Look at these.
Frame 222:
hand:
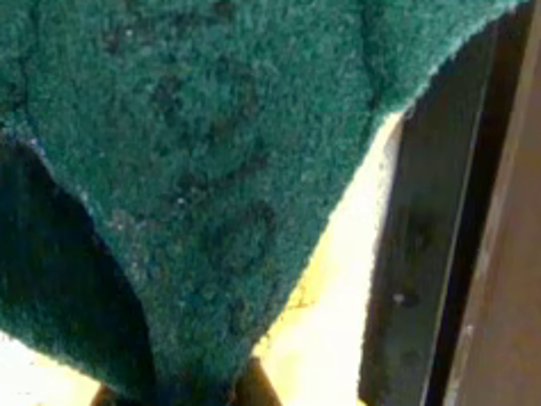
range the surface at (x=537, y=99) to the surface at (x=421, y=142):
0.044 m
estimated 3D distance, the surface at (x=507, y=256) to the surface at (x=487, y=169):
0.032 m
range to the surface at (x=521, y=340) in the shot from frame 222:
0.237 m
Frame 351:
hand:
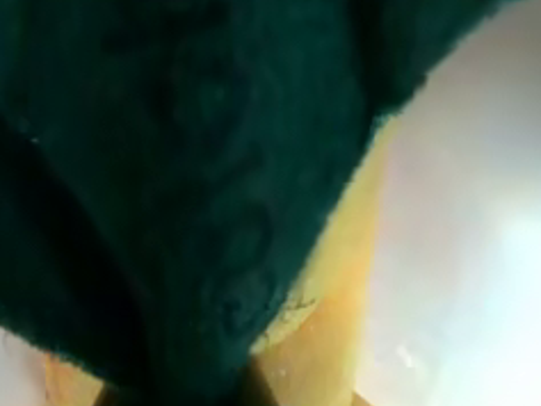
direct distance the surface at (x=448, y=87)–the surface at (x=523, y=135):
0.016 m
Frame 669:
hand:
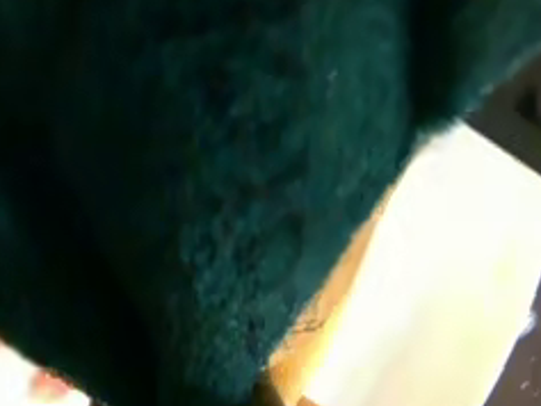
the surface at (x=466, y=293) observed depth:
0.174 m
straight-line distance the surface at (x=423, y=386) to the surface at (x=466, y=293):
0.023 m
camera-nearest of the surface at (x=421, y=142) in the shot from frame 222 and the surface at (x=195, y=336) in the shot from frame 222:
the surface at (x=195, y=336) in the shot from frame 222
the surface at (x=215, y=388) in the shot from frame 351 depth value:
0.079 m
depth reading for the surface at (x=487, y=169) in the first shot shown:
0.217 m
